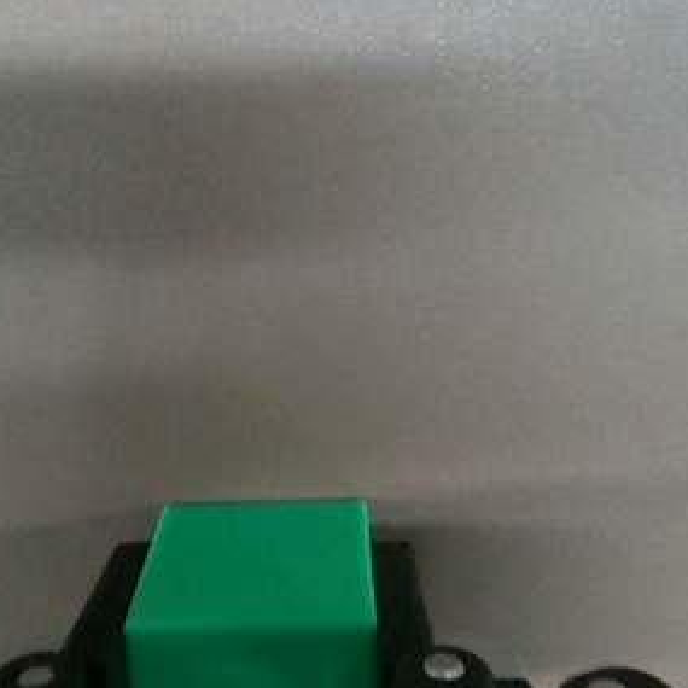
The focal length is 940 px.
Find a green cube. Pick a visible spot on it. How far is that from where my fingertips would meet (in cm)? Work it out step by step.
Where the fingertips would meet: pixel (263, 592), depth ≈ 16.4 cm
Green cube: pixel (252, 628), depth ≈ 12.4 cm
Ahead = object depth - fingertip depth = 12.4 - 16.4 = -4.0 cm
Right of the fingertips ≈ 0.1 cm
Down from the fingertips ≈ -1.0 cm
Total distance = √(ahead² + right² + down²) = √((-4.0)² + 0.1² + (-1.0)²) = 4.1 cm
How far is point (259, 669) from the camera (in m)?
0.125
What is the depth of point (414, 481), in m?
0.155
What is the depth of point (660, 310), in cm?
14.8
